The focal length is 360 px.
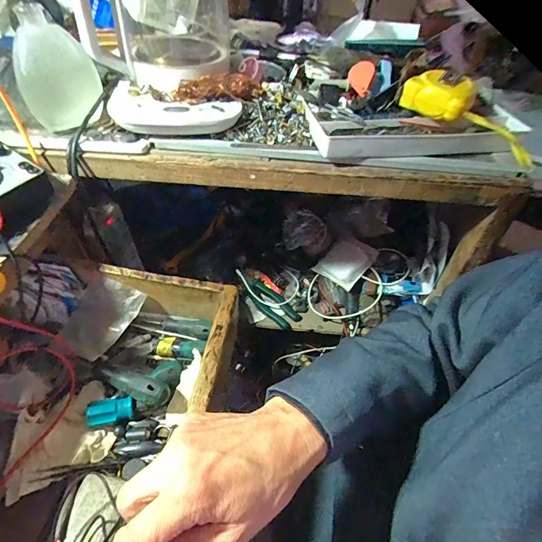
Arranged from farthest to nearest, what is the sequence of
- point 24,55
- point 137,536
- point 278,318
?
point 278,318 → point 24,55 → point 137,536

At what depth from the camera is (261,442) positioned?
0.252 metres

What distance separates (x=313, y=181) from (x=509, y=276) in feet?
0.779

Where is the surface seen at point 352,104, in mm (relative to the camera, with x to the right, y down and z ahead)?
(108, -220, 478)

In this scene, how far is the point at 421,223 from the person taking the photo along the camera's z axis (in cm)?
68.9

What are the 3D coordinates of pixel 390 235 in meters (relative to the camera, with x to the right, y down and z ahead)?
(0.250, -0.075, 0.757)

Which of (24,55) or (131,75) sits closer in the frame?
(24,55)

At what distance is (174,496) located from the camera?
8.54 inches

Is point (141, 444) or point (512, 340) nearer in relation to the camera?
point (512, 340)

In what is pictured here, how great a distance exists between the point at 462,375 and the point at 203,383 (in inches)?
9.66

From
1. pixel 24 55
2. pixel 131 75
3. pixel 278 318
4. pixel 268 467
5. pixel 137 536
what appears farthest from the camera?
pixel 278 318

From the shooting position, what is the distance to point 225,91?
47.0 centimetres

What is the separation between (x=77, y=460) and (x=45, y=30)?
0.479 m

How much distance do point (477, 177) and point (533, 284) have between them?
0.729 ft

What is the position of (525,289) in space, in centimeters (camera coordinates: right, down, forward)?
(19.2, 1.4, 27.4)

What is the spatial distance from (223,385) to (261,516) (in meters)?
0.779

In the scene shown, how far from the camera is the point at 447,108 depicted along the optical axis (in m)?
0.448

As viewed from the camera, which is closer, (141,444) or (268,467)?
(268,467)

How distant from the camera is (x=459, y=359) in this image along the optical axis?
0.329 meters

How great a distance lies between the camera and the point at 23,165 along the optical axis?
1.251ft

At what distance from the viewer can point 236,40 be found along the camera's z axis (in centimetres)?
55.2

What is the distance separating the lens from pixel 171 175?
46.8 cm

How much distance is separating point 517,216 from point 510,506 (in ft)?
1.210
